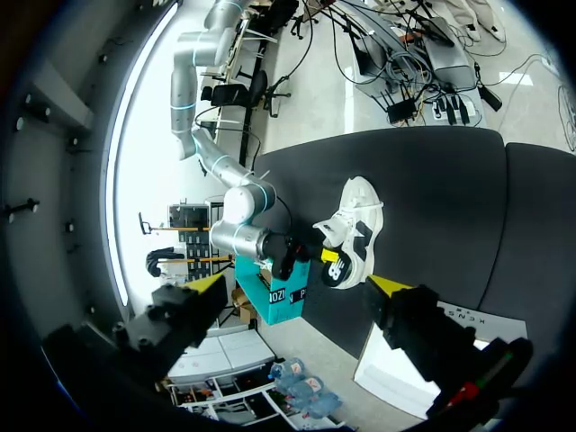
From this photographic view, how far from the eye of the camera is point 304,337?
192.1cm

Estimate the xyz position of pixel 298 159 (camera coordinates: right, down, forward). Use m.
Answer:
(0.024, -0.209, 0.748)

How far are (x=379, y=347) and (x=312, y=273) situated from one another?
1.189 feet

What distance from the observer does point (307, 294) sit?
27.27 inches

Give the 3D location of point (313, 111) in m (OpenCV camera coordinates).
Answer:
(0.225, -1.060, 1.799)

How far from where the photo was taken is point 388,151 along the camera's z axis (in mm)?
421

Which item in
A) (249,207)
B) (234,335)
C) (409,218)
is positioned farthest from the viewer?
(234,335)

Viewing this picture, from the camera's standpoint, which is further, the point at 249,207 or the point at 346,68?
the point at 346,68

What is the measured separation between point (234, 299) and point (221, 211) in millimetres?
1620

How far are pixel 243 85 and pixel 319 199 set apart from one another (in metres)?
2.546

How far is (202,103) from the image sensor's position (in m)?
2.612

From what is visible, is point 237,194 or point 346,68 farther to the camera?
point 346,68

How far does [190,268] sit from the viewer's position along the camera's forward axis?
106.12 inches

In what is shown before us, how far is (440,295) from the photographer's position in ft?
0.959

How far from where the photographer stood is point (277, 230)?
2.893 ft

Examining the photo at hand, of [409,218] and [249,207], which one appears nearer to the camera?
[409,218]

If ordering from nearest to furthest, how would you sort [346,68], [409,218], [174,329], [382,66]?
1. [174,329]
2. [409,218]
3. [382,66]
4. [346,68]

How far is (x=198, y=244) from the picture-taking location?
2.790 m

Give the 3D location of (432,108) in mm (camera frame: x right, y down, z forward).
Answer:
(806, -593, 744)

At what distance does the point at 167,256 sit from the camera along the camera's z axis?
2314 millimetres

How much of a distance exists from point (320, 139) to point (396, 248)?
0.440 m

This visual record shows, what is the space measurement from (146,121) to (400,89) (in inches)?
141.16

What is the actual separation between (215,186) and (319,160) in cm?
292.1
